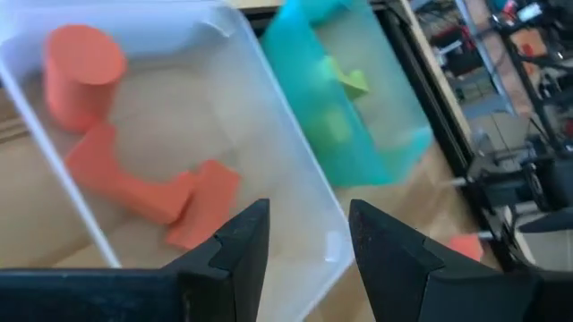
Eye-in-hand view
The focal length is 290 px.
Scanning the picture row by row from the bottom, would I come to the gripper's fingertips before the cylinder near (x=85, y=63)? Yes
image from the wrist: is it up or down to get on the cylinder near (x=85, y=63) up
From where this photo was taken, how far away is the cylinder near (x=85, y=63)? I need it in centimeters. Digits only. 12.4
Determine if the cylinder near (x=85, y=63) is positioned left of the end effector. Yes
